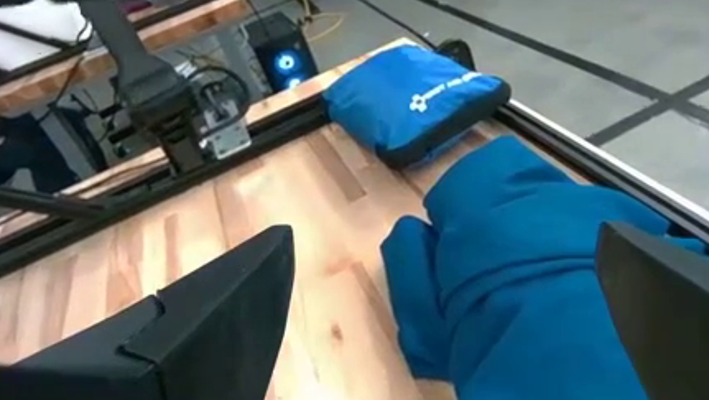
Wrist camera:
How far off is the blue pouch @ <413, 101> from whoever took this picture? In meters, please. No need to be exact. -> 0.59 m
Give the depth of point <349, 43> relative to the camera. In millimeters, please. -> 3539 mm
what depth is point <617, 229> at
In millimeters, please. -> 95 mm
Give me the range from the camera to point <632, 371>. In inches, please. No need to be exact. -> 11 in
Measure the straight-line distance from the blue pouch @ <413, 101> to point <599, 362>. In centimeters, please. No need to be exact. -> 36 cm
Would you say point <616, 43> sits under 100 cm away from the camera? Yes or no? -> no
